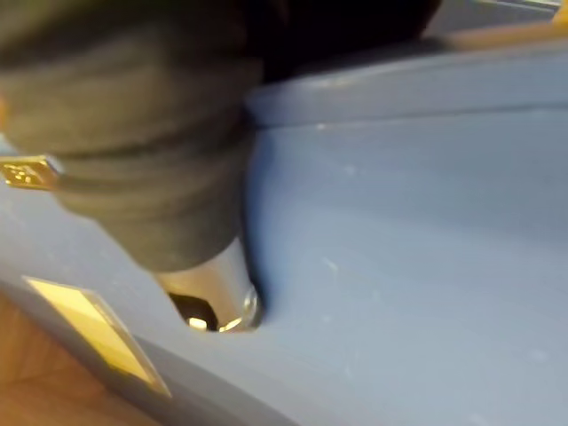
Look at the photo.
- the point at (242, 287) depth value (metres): 0.087
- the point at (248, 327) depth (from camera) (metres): 0.100
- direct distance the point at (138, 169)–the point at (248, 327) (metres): 0.068
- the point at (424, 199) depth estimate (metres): 0.056
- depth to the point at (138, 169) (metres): 0.060
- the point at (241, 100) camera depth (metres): 0.064
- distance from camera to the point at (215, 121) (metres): 0.061
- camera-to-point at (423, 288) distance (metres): 0.066
